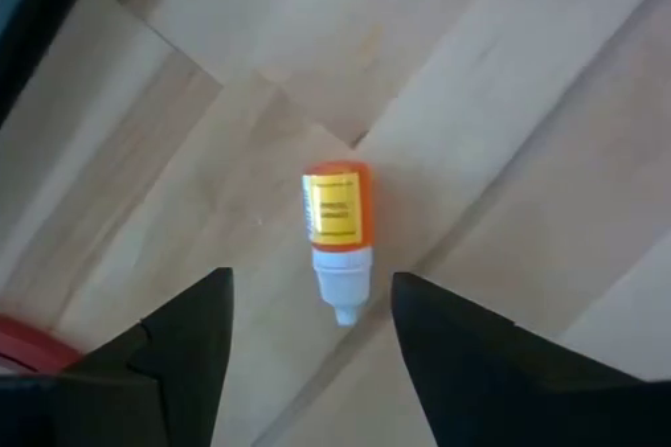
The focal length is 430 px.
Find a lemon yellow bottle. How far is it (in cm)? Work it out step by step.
Location: (338, 180)
Edge pixels: (311, 244), (371, 241)
Span in the image = sqrt((371 - 311)^2 + (244 - 241)^2) = 60 px
True span ≈ 1.8 cm
Depth = focal length * true span / span in the image = 430 * 1.8 / 60 = 12.9 cm
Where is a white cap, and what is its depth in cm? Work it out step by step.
Location: (343, 267)
Edge pixels: (320, 287), (369, 286)
Span in the image = sqrt((369 - 320)^2 + (287 - 286)^2) = 49 px
True span ≈ 1.5 cm
Depth = focal length * true span / span in the image = 430 * 1.5 / 49 = 13.2 cm
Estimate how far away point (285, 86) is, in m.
0.13
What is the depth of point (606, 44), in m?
0.12
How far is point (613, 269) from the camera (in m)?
0.13
